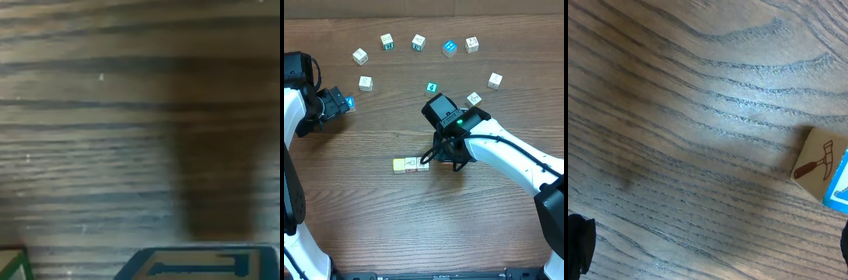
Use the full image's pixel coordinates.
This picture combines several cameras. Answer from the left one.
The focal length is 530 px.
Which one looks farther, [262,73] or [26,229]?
[26,229]

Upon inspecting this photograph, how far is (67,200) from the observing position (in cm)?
14.2

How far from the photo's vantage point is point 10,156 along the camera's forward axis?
0.142m

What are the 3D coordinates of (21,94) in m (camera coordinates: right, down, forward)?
(-0.029, -0.011, 0.136)

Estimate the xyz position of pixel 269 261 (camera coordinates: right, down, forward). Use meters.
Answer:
(0.025, 0.023, 0.097)

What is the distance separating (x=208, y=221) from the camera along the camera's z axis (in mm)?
135

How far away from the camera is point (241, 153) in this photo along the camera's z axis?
0.128 metres

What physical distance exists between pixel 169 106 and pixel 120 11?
25 mm

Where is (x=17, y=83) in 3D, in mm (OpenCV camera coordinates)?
(-30, -14, 136)

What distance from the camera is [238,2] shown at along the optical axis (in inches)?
4.68

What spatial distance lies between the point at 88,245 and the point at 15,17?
61 mm

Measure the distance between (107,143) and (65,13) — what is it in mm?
33

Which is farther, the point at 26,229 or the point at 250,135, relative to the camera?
the point at 26,229

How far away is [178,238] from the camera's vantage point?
139 millimetres

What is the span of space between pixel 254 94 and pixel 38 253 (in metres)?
0.073

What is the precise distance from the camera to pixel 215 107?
12.7 centimetres

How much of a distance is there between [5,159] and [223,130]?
5.7 centimetres

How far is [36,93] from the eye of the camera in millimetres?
135

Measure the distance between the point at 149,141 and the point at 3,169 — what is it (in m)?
0.040

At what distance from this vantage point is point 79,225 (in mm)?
143
